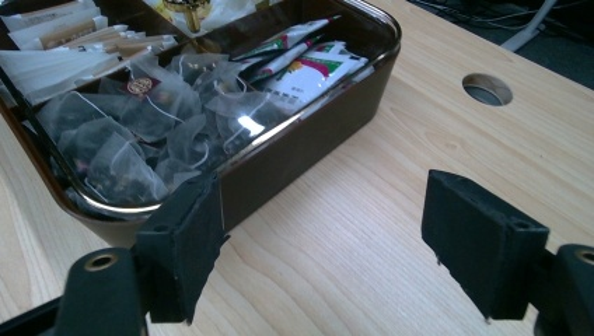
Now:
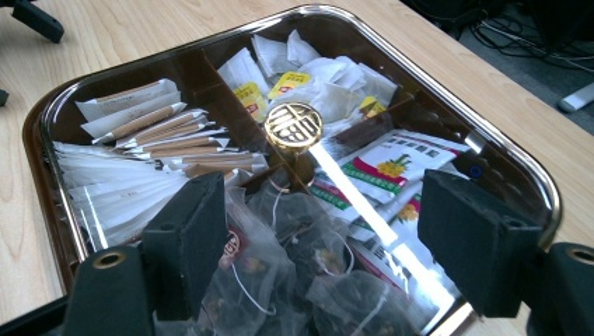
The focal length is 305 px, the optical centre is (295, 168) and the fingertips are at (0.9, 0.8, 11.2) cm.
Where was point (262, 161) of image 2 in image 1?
[171, 40]
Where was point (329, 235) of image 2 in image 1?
[225, 73]
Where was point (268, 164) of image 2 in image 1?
[176, 41]
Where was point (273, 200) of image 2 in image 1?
[180, 59]
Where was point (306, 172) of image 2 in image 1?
[210, 48]
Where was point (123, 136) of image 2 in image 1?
[52, 46]
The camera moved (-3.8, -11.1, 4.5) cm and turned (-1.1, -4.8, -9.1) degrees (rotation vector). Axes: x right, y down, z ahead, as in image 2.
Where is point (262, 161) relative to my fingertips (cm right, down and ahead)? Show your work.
Same point in image 1: (171, 40)
Lens distortion: small
Without the rotation = (171, 40) rotated by (1.1, 4.8, 9.1) degrees = (220, 21)
Shift in y = 21 − 161 = -140 px
Pixels from centre = 21 − 168 = -147 px
Depth = (focal length × move down − pixels from centre × move ahead) ÷ shift = (305 × (-11.1) − (-147) × 4.5) ÷ (-140) = (-3385.5 − (-661.5)) ÷ (-140) = -2724 ÷ (-140) = 19.5 cm
Right of the camera = (x − centre x) × depth ÷ focal length = (262 − 295) × 19.5 ÷ 305 = -2.1 cm
Down from the camera = (y − centre y) × depth ÷ focal length = (161 − 168) × 19.5 ÷ 305 = -0.4 cm
Offset = (right, down, depth) − fingertips = (-2.1, -0.4, 19.5) − (0.9, 0.8, 11.2) = (-3.0, -1.2, 8.3) cm
If I closed now, would that point be between the fingertips? no
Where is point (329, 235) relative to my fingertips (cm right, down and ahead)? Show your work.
Same point in image 1: (225, 73)
Lens distortion: small
Without the rotation = (225, 73) rotated by (1.1, 4.8, 9.1) degrees = (267, 60)
Shift in y = 60 − 235 = -175 px
Pixels from centre = 60 − 168 = -108 px
Depth = (focal length × move down − pixels from centre × move ahead) ÷ shift = (305 × (-11.1) − (-108) × 4.5) ÷ (-175) = (-3385.5 − (-486)) ÷ (-175) = -2899.5 ÷ (-175) = 16.6 cm
Right of the camera = (x − centre x) × depth ÷ focal length = (329 − 295) × 16.6 ÷ 305 = 1.9 cm
Down from the camera = (y − centre y) × depth ÷ focal length = (235 − 168) × 16.6 ÷ 305 = 3.6 cm
Offset = (right, down, depth) − fingertips = (1.9, 3.6, 16.6) − (0.9, 0.8, 11.2) = (1.0, 2.8, 5.4) cm
If I closed now, would that point be between the fingertips? no
